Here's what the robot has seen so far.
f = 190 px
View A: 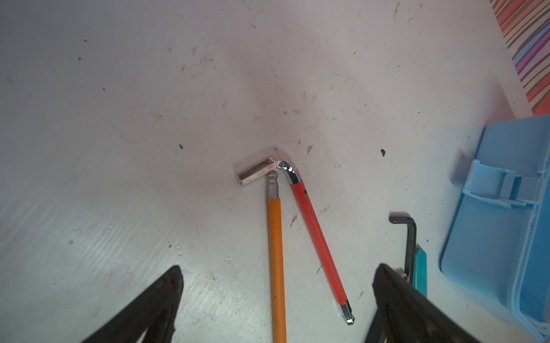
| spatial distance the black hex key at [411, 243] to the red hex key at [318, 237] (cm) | 14.6 |
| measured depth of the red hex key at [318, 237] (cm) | 17.7 |
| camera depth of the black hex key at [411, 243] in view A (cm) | 23.9 |
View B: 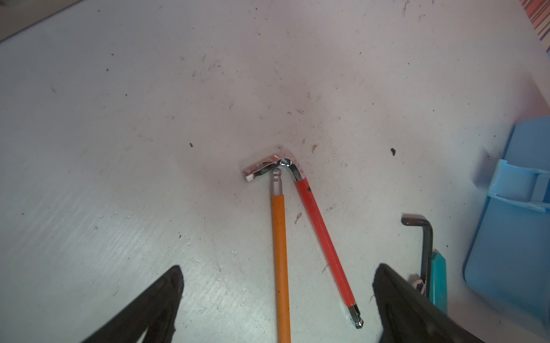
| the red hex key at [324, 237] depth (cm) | 17.8 |
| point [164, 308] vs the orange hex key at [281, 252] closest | point [164, 308] |
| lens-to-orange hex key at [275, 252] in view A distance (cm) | 16.1 |
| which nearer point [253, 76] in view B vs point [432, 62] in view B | point [253, 76] in view B |
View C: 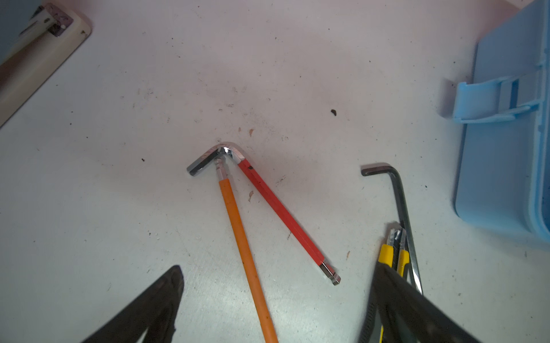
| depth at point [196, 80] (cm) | 20.7 |
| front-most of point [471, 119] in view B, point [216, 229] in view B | point [216, 229] in view B |
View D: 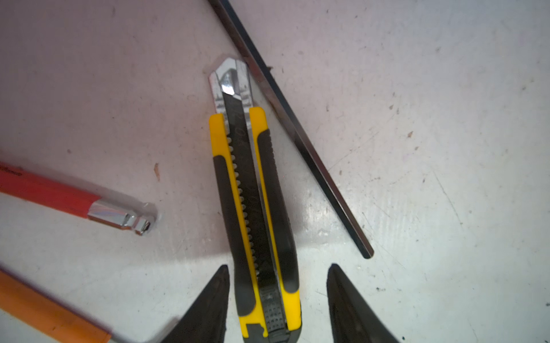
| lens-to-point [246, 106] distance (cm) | 9.5 |
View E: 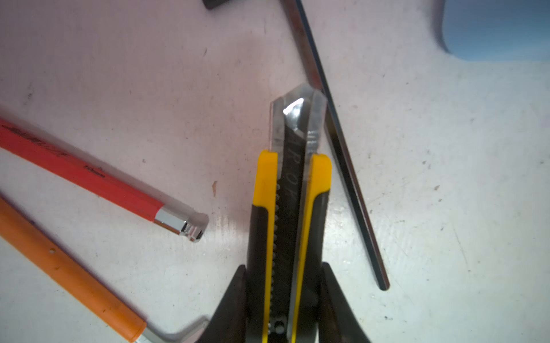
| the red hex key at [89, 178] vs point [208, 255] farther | point [208, 255] |
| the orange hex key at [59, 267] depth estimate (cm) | 11.5 |
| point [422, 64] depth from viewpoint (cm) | 11.2 |
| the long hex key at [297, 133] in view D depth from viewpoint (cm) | 10.3 |
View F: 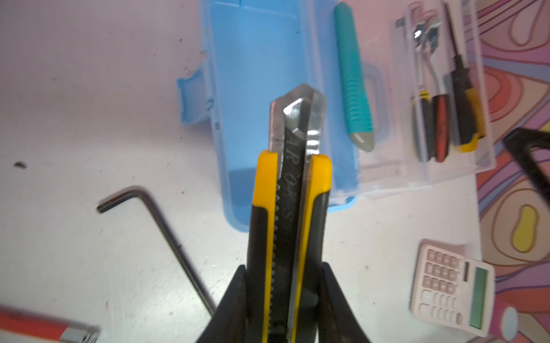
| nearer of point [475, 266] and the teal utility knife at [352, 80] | teal utility knife at [352, 80] |
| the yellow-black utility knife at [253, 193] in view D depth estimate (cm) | 10.3 |
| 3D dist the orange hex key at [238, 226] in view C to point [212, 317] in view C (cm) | 8.3 |
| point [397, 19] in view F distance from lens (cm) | 20.2 |
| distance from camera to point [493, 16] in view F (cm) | 43.6 |
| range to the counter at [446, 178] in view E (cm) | 12.8 |
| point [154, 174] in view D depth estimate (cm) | 10.5 |
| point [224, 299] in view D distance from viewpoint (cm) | 8.9 |
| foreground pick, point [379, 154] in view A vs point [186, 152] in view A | point [186, 152] in view A |
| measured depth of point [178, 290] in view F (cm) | 21.8 |
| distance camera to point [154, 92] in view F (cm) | 22.2 |
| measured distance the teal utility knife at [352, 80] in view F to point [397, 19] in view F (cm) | 7.4 |
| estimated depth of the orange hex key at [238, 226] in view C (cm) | 18.7 |
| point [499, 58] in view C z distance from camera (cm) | 23.5 |
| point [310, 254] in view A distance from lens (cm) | 18.6 |
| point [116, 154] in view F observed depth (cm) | 20.7 |
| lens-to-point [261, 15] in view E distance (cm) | 10.0 |
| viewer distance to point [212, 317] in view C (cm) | 18.3 |
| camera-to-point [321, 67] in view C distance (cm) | 23.2 |
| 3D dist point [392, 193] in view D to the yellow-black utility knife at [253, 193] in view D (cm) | 8.8 |
